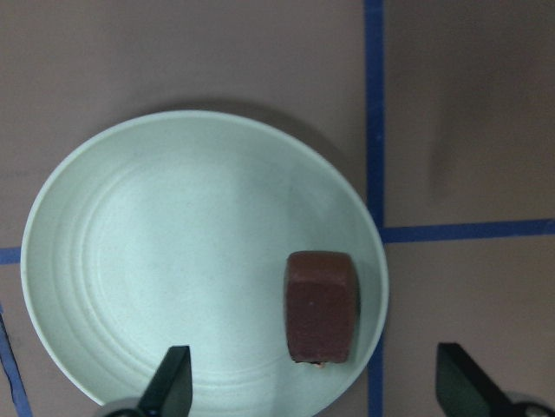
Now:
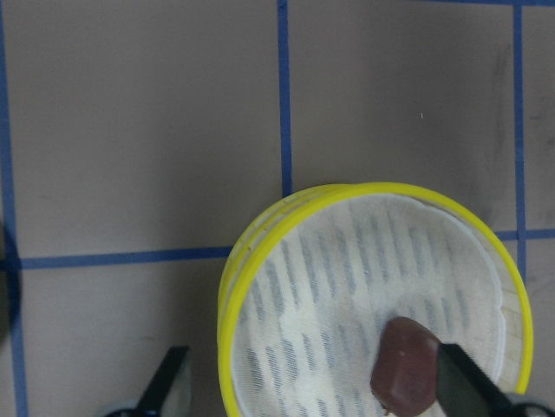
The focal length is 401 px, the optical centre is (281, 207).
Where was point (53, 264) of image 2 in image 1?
[436, 237]
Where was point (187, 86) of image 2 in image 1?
out of view
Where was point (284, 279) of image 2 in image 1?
out of view
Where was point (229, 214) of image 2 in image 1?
out of view
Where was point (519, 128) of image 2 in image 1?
out of view
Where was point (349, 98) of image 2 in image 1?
out of view
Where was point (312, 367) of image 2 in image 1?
out of view
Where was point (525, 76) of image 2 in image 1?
out of view
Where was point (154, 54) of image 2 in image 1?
out of view
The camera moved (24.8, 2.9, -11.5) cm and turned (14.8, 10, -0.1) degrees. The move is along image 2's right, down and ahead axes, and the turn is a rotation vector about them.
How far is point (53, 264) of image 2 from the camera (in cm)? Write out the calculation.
In image 1: (436, 237)
Lens distortion: small
Without the rotation = (436, 237) rotated by (-14.8, -10, 0.1) degrees = (365, 342)
Parallax in x = 365 - 53 = 312 px
Pixels from centre = 365 - 281 = 84 px
Depth = (focal length · move right - pixels from centre · move ahead) / parallax = (401 · 24.8 - 84 · (-11.5)) / 312 = (9944.8 - (-966)) / 312 = 10910.8 / 312 = 35.0 cm
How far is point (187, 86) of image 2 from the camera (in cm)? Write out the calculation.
In image 1: out of view, so can't triangulate
Depth by eye ≈ 36.0 cm
